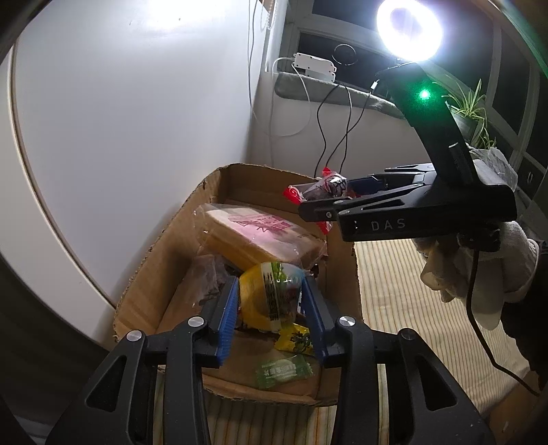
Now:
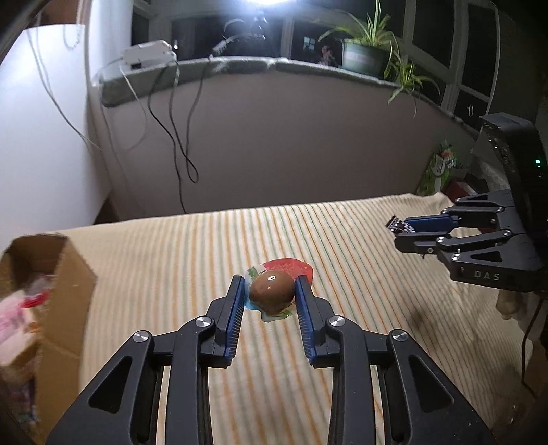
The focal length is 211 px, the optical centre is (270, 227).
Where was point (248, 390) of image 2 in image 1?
[426, 299]
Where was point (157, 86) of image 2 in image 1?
[328, 98]
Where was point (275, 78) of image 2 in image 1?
[408, 126]
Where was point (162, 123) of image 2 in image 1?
[321, 128]
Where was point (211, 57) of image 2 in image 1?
[370, 94]
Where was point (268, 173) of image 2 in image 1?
hidden
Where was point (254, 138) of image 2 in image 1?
[382, 164]
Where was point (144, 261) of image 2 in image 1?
hidden
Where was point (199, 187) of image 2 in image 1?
hidden
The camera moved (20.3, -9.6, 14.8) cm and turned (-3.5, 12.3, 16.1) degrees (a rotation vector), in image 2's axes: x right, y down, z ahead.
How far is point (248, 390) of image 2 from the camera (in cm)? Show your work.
Match in image 1: (426, 299)
Lens distortion: too large to triangulate
Depth by eye: about 12.5 cm
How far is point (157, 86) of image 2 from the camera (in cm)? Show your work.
Match in image 1: (328, 98)
Lens distortion: too large to triangulate
Depth by eye: about 35.4 cm
